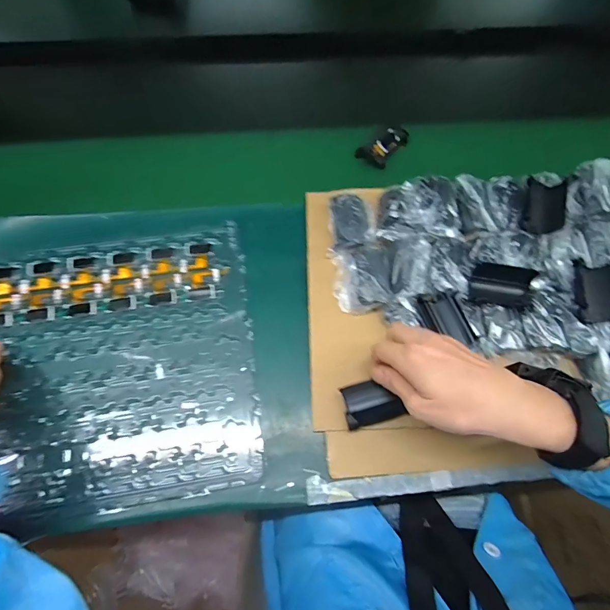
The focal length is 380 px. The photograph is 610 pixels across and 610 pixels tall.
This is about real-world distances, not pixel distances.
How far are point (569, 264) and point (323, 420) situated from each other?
13.17 inches

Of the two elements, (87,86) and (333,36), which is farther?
(333,36)

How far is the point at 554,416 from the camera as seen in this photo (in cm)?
26.2

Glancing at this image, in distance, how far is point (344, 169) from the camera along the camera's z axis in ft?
1.801

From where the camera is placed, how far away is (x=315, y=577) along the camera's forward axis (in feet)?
1.435

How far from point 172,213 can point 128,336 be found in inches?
6.46

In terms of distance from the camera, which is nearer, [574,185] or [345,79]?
[574,185]

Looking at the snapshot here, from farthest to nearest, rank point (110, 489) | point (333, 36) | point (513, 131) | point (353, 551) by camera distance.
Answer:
point (513, 131)
point (333, 36)
point (353, 551)
point (110, 489)

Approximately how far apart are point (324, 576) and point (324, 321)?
0.311 m

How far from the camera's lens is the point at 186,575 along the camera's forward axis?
79.6 cm

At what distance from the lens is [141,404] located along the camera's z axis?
0.399m

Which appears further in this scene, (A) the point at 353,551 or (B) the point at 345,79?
(B) the point at 345,79

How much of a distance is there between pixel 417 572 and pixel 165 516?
28.9 centimetres

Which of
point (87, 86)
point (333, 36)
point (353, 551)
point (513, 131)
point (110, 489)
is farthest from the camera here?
point (513, 131)

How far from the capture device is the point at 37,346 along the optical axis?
1.400 ft

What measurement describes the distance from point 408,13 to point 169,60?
0.559m

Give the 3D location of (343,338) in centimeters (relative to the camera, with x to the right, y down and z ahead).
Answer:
(4.5, 4.0, 42.5)

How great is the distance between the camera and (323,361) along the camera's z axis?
415 millimetres

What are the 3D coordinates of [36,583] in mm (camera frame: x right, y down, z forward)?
(-203, 212, 281)

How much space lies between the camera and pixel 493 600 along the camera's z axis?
375 mm

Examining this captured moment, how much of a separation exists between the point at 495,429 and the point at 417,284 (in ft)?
0.627

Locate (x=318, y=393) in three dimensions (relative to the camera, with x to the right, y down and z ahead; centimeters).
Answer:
(1.5, 9.8, 40.1)

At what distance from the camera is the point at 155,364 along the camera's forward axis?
0.417 metres
